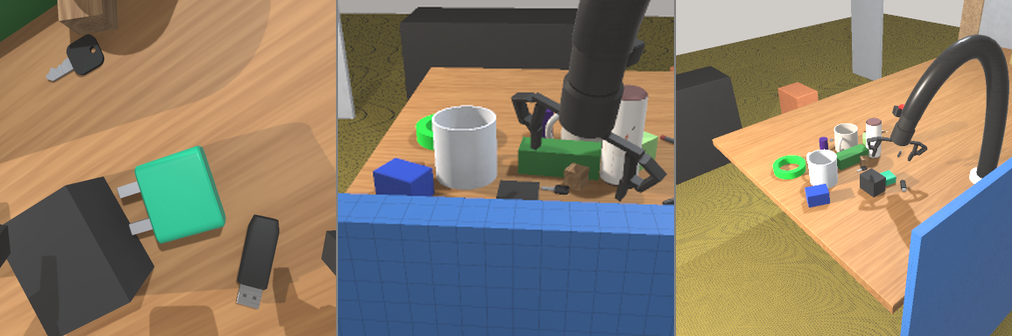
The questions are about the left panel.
In this image, the depth of the charger at (176,196) is roughly 0.189 metres.
Looking at the key at (79,58) and the point at (38,285), what sits nearer the lens is the point at (38,285).
The depth of the point at (269,112) is 0.202 metres.
